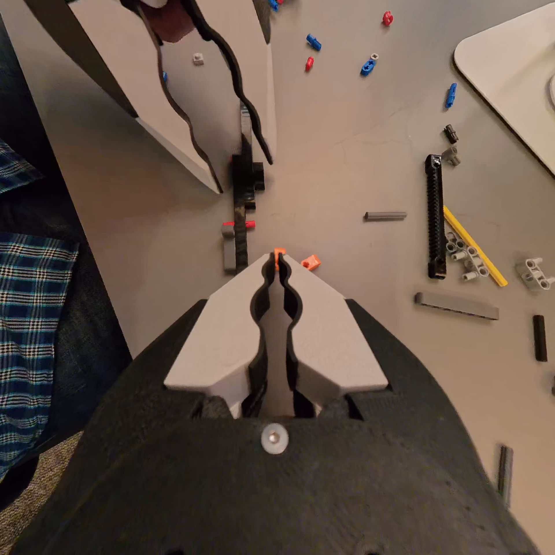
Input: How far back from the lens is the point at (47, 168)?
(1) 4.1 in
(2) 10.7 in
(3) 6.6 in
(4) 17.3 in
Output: (2) 10.7 in
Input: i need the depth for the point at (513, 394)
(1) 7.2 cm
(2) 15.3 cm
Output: (2) 15.3 cm
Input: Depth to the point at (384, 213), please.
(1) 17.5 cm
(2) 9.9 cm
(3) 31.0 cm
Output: (1) 17.5 cm
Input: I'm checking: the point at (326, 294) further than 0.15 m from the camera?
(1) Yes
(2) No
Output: (2) No
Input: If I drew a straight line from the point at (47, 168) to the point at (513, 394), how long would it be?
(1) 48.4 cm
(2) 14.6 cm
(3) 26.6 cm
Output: (1) 48.4 cm
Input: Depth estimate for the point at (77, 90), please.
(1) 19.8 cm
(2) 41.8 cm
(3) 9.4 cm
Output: (1) 19.8 cm
